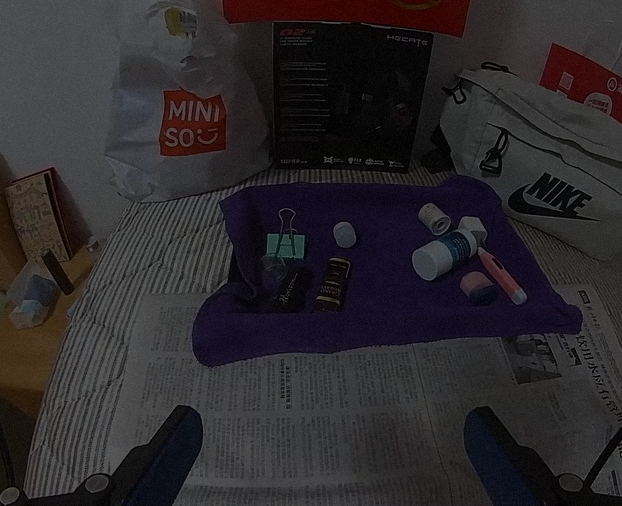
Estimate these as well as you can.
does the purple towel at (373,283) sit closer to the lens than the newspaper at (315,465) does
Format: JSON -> {"result": false}
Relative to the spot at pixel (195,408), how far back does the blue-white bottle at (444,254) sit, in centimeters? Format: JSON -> {"result_cm": 8.4}
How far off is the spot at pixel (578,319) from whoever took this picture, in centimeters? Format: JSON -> {"result_cm": 30.2}
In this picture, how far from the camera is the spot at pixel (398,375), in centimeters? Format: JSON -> {"result_cm": 28.4}
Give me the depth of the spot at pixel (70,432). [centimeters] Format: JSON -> {"result_cm": 23.5}
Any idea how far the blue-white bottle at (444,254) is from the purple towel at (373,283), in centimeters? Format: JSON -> {"result_cm": 8.1}
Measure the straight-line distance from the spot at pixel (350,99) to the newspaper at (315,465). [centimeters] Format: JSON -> {"result_cm": 44.6}
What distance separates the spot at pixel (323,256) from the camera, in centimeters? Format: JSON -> {"result_cm": 38.7}
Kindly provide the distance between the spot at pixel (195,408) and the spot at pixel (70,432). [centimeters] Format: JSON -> {"result_cm": 13.2}
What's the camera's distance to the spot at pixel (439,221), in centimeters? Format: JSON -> {"result_cm": 40.7}
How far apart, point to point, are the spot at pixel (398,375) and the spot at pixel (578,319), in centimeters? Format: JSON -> {"result_cm": 22.7}
